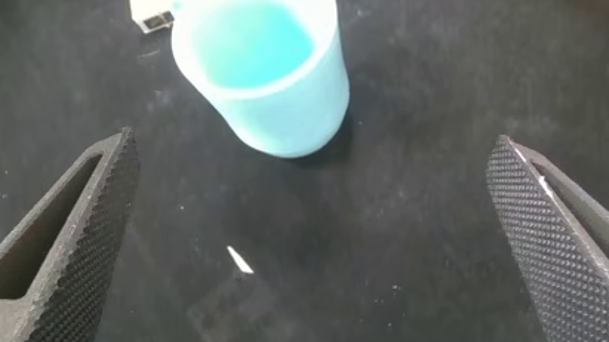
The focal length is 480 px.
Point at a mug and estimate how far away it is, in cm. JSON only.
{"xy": [267, 51], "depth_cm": 27.3}
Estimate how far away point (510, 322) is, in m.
0.236
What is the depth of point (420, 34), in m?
0.303
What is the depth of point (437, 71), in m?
0.291
